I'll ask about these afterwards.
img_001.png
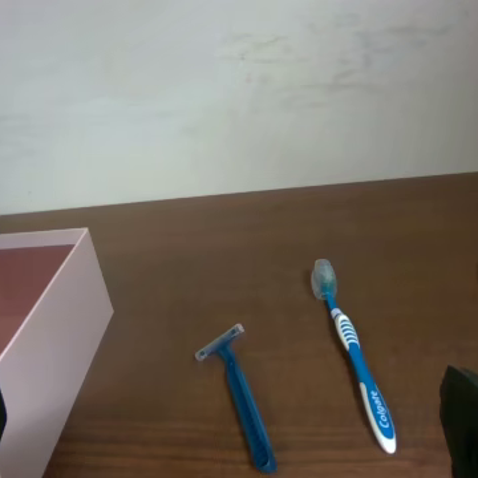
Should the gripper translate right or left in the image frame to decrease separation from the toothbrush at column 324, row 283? right
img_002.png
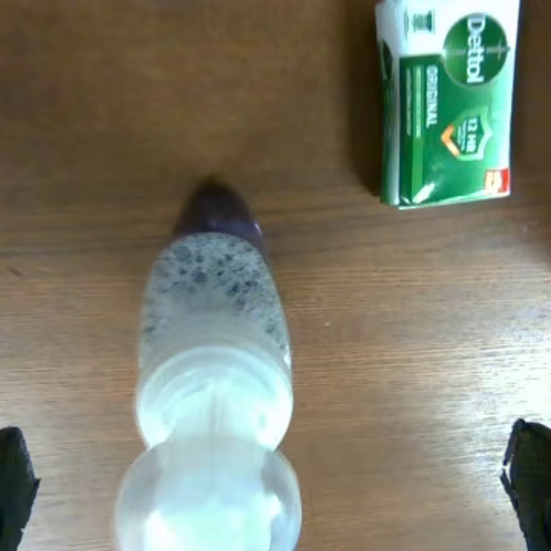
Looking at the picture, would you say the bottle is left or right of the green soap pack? left
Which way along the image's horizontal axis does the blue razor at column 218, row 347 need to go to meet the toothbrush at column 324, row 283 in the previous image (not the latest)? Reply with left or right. right
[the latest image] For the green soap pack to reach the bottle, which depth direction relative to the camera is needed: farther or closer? closer
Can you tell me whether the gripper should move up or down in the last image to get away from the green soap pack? down
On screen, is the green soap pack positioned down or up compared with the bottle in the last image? up
